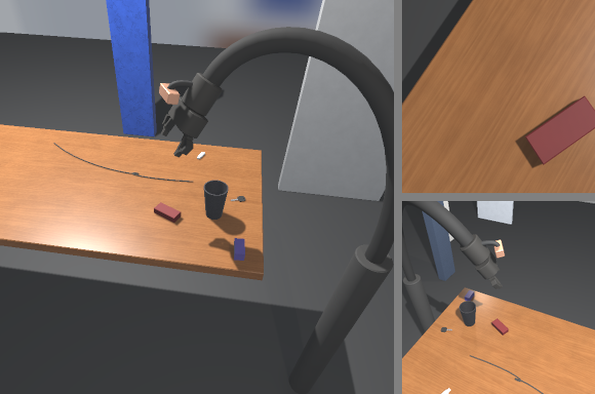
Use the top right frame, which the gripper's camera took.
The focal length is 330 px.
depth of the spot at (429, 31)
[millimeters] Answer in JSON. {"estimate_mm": 1224}
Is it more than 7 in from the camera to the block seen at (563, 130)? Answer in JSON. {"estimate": true}
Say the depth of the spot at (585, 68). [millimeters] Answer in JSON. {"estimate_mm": 353}
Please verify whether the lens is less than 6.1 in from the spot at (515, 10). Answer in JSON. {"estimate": false}
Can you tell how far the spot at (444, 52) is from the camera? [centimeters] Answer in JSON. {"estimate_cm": 37.7}
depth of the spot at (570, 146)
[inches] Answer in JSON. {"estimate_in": 13.6}
